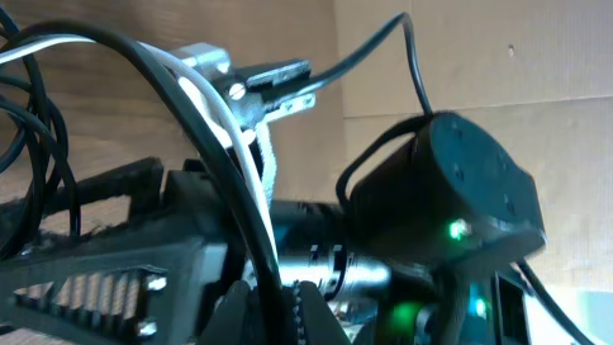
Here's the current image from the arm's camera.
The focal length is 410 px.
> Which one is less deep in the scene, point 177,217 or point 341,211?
point 177,217
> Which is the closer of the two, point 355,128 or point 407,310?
point 407,310
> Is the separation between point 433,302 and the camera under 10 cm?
No
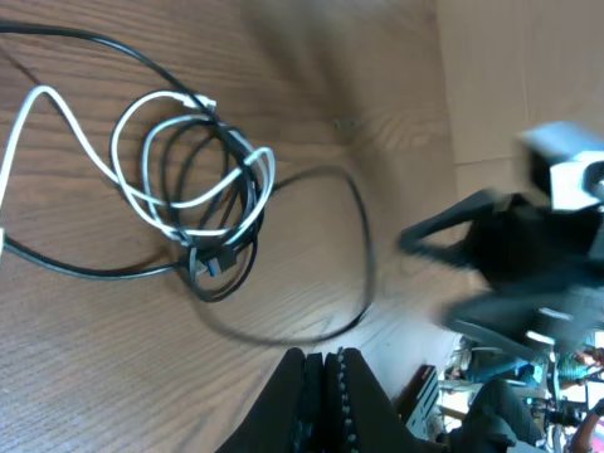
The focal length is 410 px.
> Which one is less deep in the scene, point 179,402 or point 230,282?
point 179,402
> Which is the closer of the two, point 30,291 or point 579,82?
point 30,291
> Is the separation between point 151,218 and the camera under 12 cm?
No
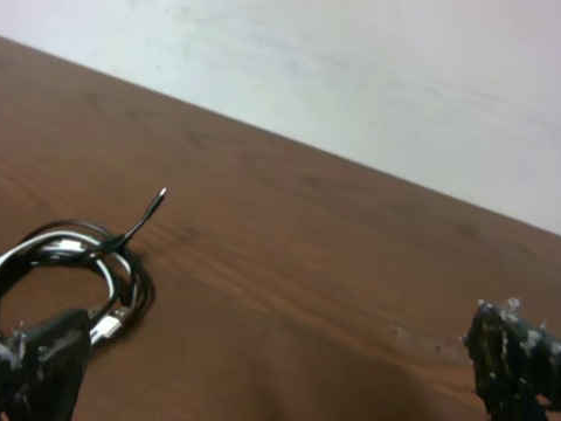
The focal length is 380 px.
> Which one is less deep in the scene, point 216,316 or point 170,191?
point 216,316
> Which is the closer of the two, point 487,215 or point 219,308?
point 219,308
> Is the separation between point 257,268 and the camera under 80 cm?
Yes
